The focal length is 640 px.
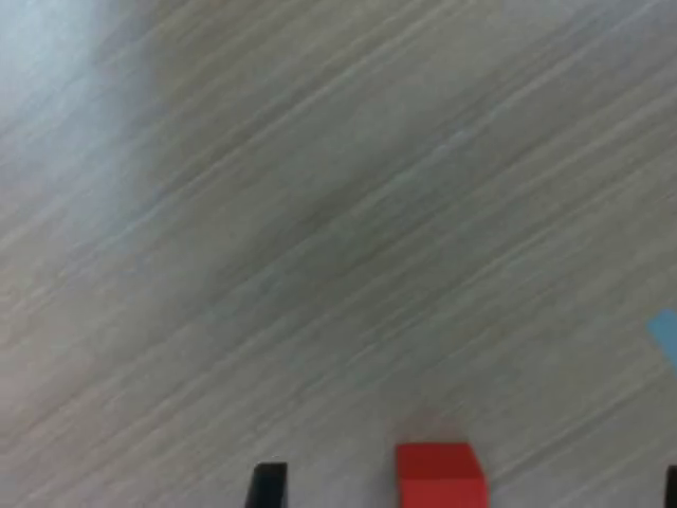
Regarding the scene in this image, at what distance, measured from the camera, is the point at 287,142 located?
20.9 centimetres

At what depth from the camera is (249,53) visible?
205 millimetres

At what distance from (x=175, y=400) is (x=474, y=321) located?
0.105 m

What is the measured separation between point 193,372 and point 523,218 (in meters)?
0.122

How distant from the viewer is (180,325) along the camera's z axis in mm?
218

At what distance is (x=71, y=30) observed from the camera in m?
0.205

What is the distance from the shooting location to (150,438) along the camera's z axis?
0.224m

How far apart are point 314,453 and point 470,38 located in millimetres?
146

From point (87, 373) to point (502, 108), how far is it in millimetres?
163

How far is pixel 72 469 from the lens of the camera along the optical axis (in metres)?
0.226

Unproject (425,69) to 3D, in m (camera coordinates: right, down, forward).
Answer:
(0.028, -0.059, 0.205)

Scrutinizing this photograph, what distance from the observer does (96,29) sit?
0.672 feet

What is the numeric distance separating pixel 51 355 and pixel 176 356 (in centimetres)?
4.2

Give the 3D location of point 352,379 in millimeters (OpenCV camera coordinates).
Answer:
(5, 42, 220)

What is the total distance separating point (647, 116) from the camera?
20.7cm

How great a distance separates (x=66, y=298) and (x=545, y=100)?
169mm

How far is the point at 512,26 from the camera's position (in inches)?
8.00

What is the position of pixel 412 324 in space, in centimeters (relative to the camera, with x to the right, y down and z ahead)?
(2.5, 2.3, 21.7)
